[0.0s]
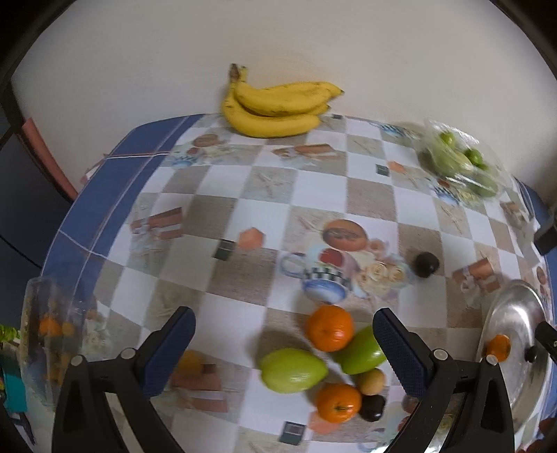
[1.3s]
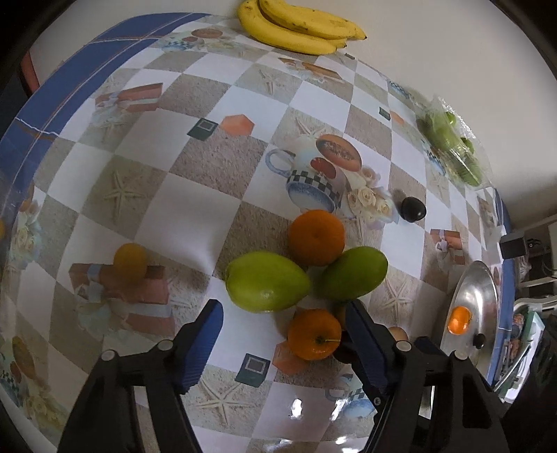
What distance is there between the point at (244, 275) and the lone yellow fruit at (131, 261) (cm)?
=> 7.6 centimeters
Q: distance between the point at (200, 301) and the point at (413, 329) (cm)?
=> 20.8 centimeters
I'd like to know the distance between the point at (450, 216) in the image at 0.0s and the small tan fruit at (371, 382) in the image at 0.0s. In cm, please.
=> 24.4 centimeters
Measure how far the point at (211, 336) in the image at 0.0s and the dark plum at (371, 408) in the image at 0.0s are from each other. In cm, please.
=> 16.2 centimeters
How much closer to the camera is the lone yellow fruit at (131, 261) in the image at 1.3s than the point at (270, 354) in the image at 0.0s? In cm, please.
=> 4.5 centimeters
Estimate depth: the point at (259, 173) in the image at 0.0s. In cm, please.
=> 28.3 centimeters
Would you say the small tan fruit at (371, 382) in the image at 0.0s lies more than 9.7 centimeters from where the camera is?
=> Yes
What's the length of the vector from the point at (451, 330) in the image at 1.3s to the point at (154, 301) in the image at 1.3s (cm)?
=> 31.2 centimeters
